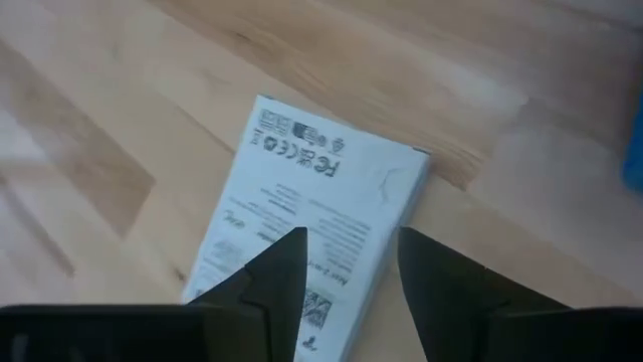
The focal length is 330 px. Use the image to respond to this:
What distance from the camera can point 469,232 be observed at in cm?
12.9

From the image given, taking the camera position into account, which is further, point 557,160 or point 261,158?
point 261,158

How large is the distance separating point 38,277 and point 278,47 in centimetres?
24.0

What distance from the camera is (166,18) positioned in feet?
0.67

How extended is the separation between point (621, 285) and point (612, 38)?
0.09 metres

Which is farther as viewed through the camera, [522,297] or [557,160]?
[557,160]

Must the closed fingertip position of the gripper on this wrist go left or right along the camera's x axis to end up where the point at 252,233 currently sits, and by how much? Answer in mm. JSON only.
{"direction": "left", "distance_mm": 42}

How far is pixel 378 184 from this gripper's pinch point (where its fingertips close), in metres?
0.03

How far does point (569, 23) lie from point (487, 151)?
55mm

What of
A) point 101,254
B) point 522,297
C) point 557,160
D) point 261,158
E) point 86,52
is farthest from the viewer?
point 86,52

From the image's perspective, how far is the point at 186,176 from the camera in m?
0.19

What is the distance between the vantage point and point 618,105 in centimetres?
11.4

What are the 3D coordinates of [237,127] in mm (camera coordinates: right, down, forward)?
(-46, -30, 176)

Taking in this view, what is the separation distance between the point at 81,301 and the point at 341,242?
19.4 cm

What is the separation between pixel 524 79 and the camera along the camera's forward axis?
125 millimetres

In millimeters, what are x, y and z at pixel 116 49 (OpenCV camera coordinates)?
(-141, -91, 220)

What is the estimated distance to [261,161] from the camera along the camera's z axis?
0.492 ft

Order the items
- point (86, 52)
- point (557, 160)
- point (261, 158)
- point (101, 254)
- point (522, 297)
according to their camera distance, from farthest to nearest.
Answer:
point (86, 52)
point (101, 254)
point (261, 158)
point (557, 160)
point (522, 297)

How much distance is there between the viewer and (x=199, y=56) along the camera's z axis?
19.0 cm

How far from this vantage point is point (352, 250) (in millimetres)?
131

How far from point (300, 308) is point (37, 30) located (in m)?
0.32

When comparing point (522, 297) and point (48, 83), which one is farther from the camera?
point (48, 83)

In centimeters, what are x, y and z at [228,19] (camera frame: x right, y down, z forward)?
(-5.3, -9.2, 18.4)

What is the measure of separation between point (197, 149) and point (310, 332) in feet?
0.38

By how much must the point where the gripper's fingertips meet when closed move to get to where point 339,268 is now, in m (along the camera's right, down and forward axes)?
(-0.004, 0.017, 0.024)

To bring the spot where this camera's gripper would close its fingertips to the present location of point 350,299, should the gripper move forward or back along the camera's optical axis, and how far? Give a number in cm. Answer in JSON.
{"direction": "forward", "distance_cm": 2.1}

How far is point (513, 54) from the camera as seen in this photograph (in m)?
0.13
